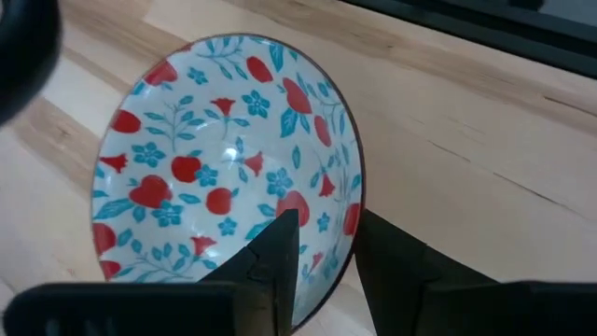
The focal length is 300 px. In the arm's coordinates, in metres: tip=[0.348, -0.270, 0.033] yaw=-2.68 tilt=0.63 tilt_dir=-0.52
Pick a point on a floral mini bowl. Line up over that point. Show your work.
Floral mini bowl: at (230, 147)
Where the gripper would land: (339, 223)
Offset right in the picture ~ -0.061 m
Offset up in the picture ~ 0.039 m
Picture right, in the arm's axes = (cos(yaw), sin(yaw)) = (cos(-2.68), sin(-2.68)) = (-0.895, -0.445)
Picture up, in the arm's axes = (-sin(yaw), cos(yaw)) = (0.445, -0.895)
Move = offset right * picture right + offset up * picture up = -0.061 * (-0.895, -0.445) + 0.039 * (0.445, -0.895) = (0.072, -0.008) m
Goal = tip + move = (0.348, -0.270) + (0.072, -0.008) = (0.420, -0.278) m
Length of the move = sqrt(0.072**2 + (-0.008)**2) = 0.072 m
Lined up already (within 0.02 m)? 0.072 >= 0.02, so no
